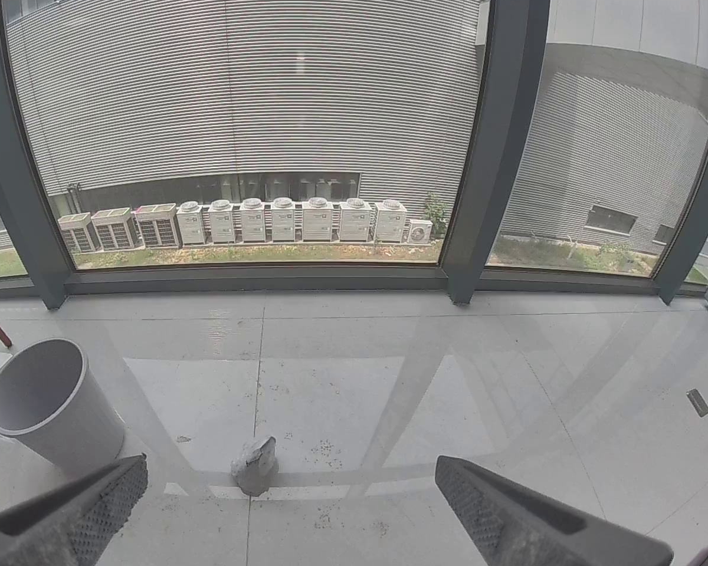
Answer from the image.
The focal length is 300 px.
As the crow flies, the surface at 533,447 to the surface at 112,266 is 1.44 metres.
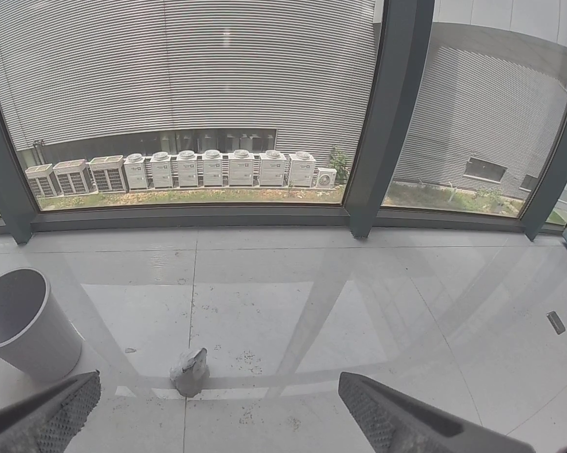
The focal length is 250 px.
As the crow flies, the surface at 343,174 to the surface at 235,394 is 0.91 metres.
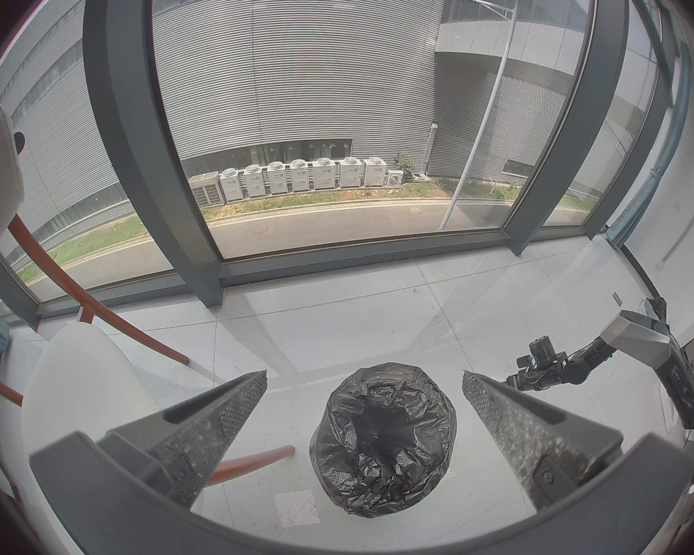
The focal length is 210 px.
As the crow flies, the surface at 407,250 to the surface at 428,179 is 0.29 metres.
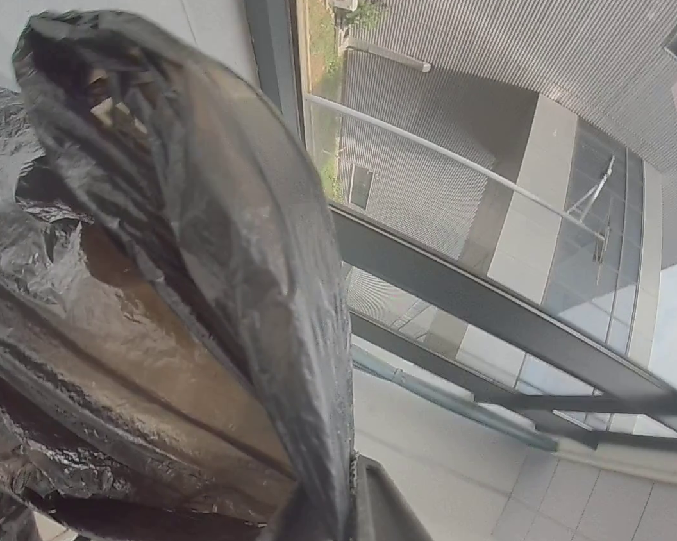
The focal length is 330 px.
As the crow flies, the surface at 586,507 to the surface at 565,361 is 2.25 metres.
